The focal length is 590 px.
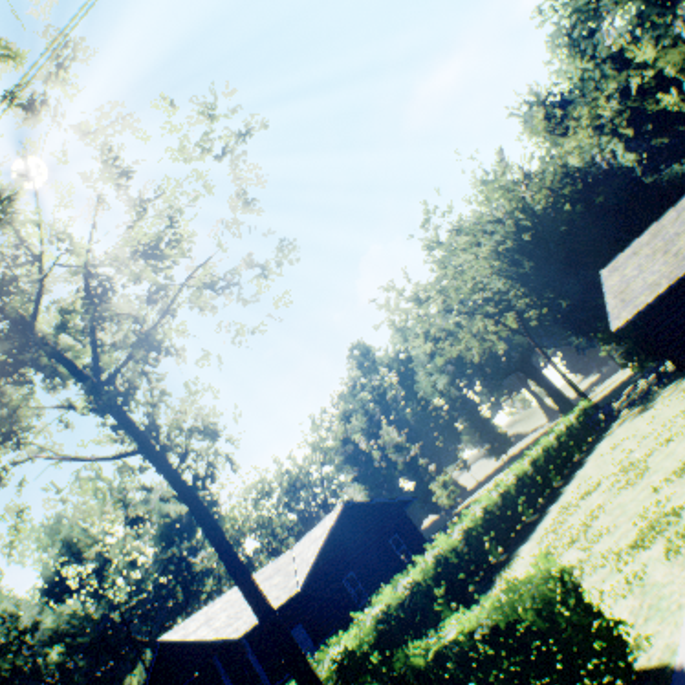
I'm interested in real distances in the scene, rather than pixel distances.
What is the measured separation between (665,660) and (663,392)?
3428 cm

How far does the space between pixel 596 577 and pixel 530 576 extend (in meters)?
7.23

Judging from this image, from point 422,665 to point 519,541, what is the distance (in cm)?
2012

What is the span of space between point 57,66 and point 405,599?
22859 mm

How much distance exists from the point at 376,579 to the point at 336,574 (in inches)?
110

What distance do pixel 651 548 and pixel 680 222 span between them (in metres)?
12.6

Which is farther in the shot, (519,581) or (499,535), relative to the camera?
(499,535)

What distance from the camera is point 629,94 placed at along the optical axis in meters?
53.3

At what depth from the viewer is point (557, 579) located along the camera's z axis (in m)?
11.6

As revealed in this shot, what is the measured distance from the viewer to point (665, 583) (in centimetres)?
1352

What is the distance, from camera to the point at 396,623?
24.3 meters

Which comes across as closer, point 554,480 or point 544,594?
point 544,594

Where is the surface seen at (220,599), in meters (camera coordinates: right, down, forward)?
(-6.81, 13.60, 33.71)

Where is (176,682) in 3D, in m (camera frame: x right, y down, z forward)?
(-8.46, 16.57, 31.40)

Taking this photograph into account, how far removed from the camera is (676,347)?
2088 centimetres

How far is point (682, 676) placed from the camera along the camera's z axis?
10006 mm

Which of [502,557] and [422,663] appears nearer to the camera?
[422,663]

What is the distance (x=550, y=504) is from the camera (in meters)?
33.9

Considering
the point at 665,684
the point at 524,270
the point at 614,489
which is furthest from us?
the point at 524,270

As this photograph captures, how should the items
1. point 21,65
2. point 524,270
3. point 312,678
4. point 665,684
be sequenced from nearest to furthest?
1. point 665,684
2. point 21,65
3. point 312,678
4. point 524,270

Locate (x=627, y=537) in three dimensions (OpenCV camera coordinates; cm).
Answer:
(799, 533, 1835)

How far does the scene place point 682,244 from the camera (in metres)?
20.9

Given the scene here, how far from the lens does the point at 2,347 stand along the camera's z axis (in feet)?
53.6
